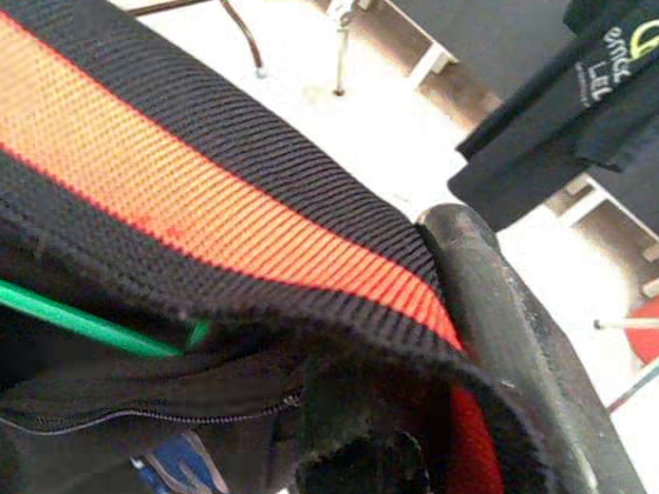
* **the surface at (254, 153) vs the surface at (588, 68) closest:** surface at (254, 153)
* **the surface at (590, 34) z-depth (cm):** 81.8
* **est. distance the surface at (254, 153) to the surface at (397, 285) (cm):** 2.6
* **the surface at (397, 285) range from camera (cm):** 6.0
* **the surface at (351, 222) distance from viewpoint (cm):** 6.5
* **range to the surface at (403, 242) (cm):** 6.7
